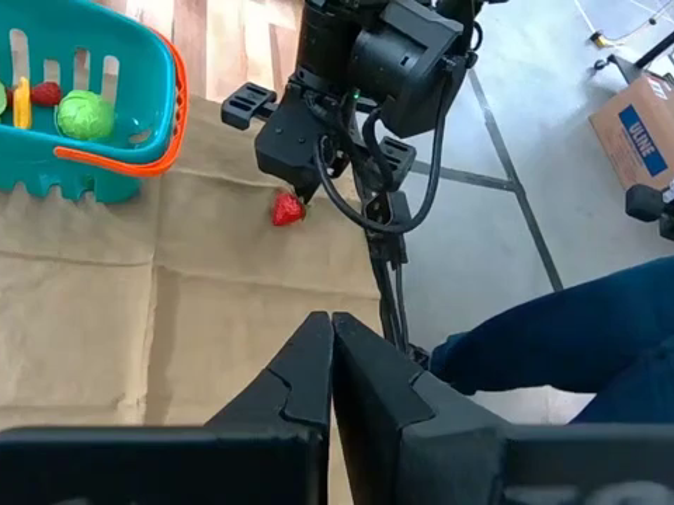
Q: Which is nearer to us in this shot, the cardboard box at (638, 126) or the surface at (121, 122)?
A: the surface at (121, 122)
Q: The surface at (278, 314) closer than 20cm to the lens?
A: no
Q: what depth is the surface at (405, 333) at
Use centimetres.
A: about 47.8cm
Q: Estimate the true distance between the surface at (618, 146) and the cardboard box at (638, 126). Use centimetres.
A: about 13.9cm
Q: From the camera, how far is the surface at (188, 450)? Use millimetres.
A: about 34mm
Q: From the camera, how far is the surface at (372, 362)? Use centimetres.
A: about 7.9cm
